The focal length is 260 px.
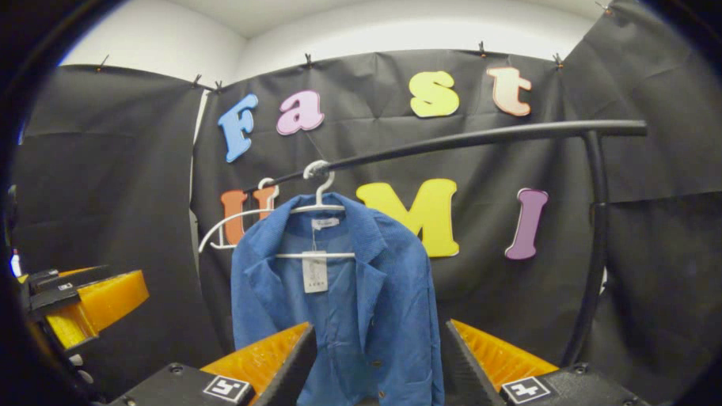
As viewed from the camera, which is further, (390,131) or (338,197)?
(390,131)

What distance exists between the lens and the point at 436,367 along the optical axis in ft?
1.273

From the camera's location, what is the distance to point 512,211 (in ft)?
2.577

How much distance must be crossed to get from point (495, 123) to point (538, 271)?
0.676 m

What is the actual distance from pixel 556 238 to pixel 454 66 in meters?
0.927

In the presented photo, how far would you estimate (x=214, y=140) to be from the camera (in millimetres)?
1104

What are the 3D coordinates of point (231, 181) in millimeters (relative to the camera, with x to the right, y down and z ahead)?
(-606, -126, 1073)

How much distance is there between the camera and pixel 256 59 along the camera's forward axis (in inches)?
57.02

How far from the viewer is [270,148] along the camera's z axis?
103.7cm

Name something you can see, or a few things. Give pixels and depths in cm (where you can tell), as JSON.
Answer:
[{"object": "white hanger", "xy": [319, 203]}, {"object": "black rail", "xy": [474, 139], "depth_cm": 26.6}, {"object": "blue jacket", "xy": [356, 307]}]

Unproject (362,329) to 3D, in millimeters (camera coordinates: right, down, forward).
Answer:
(-2, 269, 421)

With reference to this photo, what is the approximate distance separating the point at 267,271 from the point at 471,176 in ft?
2.464

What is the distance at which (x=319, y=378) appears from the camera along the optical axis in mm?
452

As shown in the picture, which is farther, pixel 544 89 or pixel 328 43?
pixel 328 43

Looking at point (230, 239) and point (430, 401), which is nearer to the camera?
point (430, 401)

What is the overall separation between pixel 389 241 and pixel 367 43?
4.249 ft

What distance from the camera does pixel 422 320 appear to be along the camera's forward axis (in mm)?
398

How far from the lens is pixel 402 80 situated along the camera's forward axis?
3.147 ft
